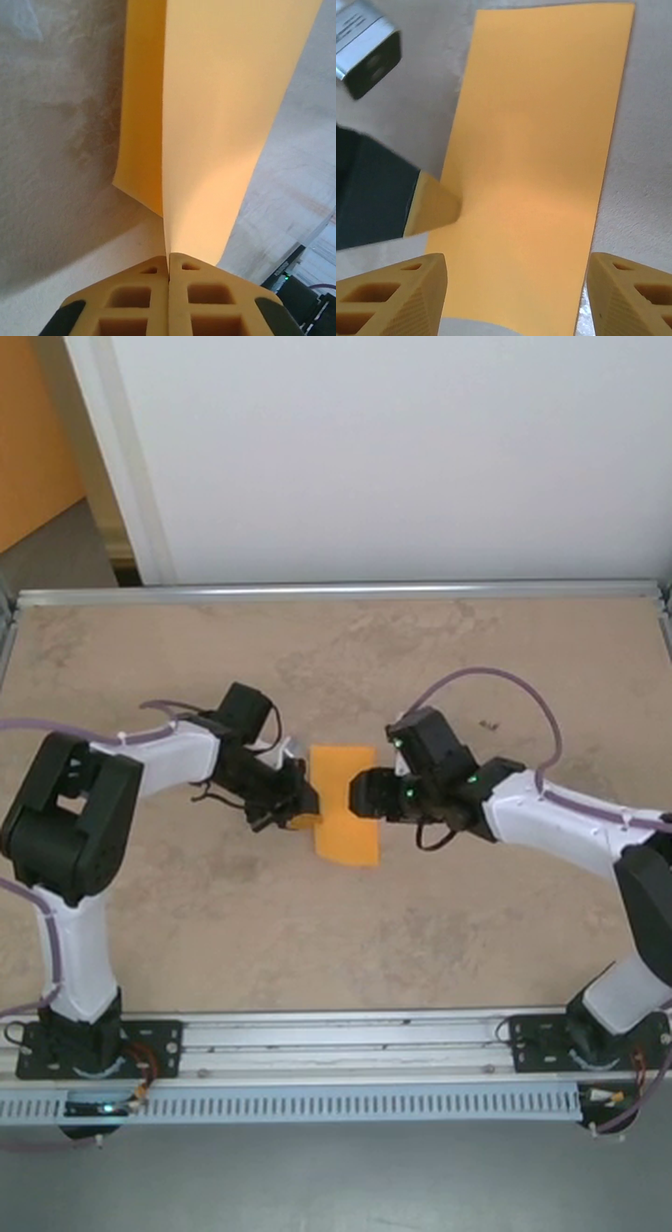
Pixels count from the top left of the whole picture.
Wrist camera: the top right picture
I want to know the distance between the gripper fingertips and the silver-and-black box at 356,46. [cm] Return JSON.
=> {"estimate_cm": 13.5}
